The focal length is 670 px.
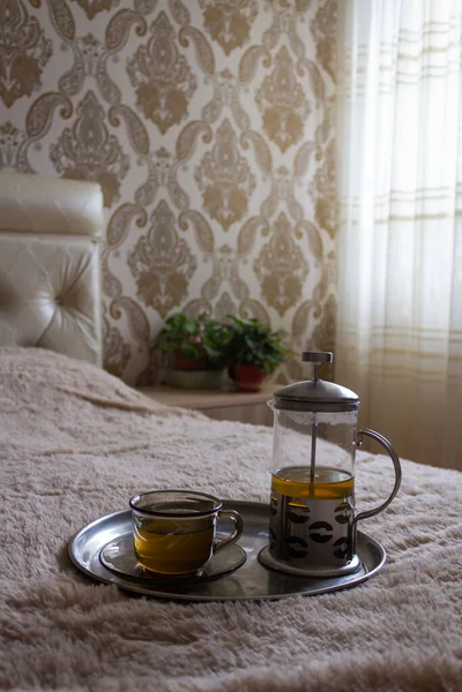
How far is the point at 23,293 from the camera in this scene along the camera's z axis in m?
2.39

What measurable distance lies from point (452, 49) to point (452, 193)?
1.82ft

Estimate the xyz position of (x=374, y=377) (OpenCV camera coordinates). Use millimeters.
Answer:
(645, 143, 3027)

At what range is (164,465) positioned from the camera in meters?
1.34

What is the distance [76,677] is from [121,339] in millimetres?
2363

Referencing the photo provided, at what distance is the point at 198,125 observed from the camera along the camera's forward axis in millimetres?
2986

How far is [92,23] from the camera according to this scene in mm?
2713

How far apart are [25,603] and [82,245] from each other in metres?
1.99

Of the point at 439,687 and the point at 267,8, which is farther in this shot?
the point at 267,8

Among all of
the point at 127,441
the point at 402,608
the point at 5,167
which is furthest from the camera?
the point at 5,167

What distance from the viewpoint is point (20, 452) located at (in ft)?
4.59

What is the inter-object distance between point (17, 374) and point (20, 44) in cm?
142

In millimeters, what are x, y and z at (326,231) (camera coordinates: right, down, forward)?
(479, -578, 3391)

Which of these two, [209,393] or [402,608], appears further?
[209,393]

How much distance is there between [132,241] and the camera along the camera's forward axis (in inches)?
112

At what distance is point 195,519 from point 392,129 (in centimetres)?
258

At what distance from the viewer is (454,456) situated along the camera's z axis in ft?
8.72

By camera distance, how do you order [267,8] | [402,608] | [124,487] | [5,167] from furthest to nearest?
[267,8], [5,167], [124,487], [402,608]

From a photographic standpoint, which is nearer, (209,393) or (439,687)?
(439,687)

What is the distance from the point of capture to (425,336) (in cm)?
276

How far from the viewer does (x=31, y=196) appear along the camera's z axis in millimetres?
2410

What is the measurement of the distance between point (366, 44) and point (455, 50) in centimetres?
59

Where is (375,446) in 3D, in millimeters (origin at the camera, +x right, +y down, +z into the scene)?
(620, 432, 2887)
